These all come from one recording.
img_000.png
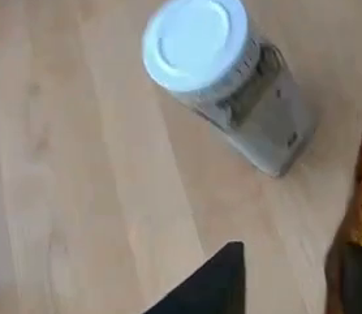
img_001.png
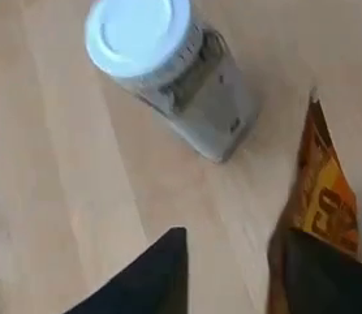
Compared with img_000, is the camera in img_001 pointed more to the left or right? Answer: right
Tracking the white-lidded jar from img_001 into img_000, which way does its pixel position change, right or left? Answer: right
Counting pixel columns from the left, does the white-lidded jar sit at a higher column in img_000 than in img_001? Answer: yes
